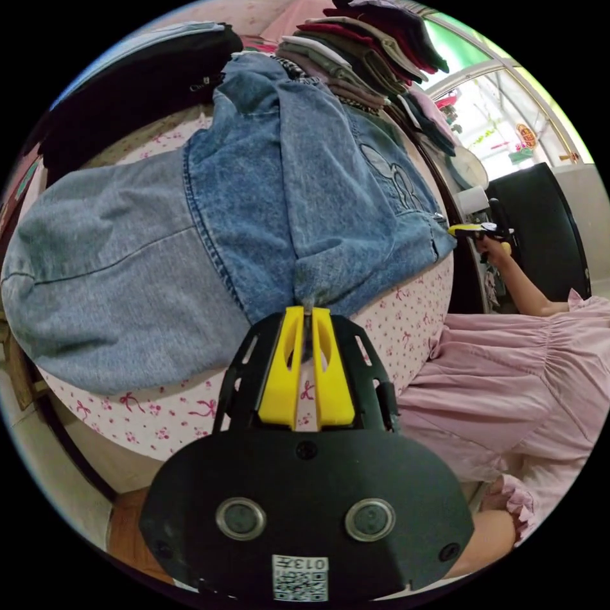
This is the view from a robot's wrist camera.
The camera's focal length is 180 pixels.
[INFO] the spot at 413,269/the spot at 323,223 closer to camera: the spot at 323,223
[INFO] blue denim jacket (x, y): 267,190
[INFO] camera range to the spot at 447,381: 10.6 inches
